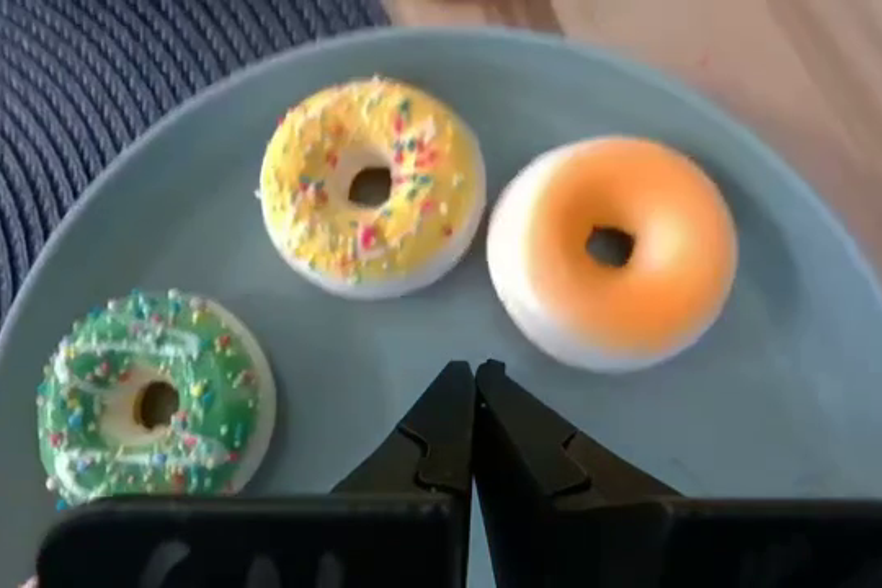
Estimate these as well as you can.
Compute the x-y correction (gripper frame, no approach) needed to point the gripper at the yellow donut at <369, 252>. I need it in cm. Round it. 2 centimeters left and 3 centimeters up
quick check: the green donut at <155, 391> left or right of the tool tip left
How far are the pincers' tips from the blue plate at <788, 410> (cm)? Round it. 7 centimeters
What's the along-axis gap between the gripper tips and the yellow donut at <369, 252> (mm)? 9 millimeters
